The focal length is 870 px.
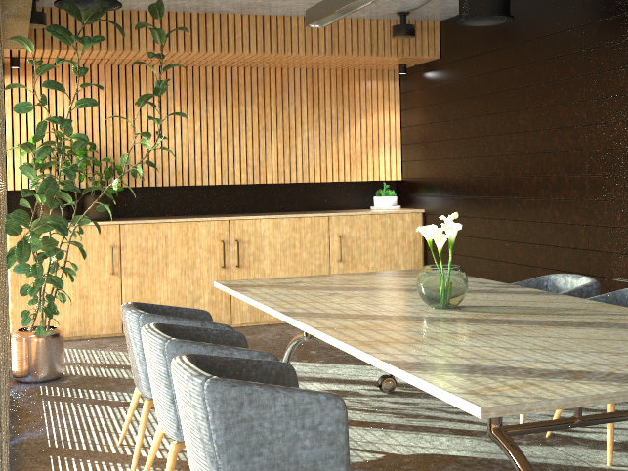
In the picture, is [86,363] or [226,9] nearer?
[86,363]

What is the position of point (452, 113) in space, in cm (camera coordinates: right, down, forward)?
(159, -140, 991)

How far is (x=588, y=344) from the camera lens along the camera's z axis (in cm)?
389

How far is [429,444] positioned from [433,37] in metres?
5.81

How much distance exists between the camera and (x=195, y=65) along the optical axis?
33.4 ft

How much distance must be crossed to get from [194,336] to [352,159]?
648 centimetres

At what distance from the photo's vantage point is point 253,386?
3417mm

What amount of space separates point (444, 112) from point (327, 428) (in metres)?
7.10

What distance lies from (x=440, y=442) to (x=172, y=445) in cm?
197

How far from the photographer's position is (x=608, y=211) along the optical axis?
24.4 feet

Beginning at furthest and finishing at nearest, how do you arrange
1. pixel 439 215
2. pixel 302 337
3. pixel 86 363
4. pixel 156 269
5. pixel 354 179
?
pixel 354 179 > pixel 439 215 > pixel 156 269 > pixel 86 363 > pixel 302 337

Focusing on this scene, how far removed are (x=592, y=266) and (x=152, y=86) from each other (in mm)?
5515

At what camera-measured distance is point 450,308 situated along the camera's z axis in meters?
4.98

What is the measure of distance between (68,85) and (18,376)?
3807mm

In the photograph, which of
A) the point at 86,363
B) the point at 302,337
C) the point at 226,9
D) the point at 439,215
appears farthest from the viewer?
the point at 439,215

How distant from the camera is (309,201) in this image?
1107 cm

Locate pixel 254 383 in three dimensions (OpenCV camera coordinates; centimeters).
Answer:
(-23, 58, 344)

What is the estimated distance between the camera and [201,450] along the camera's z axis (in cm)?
347

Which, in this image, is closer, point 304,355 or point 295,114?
point 304,355

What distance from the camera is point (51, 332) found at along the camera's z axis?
743cm

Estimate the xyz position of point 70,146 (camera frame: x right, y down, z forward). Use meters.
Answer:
(-2.85, -1.05, 10.05)

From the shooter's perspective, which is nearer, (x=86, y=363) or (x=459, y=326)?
(x=459, y=326)

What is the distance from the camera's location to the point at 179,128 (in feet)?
33.7
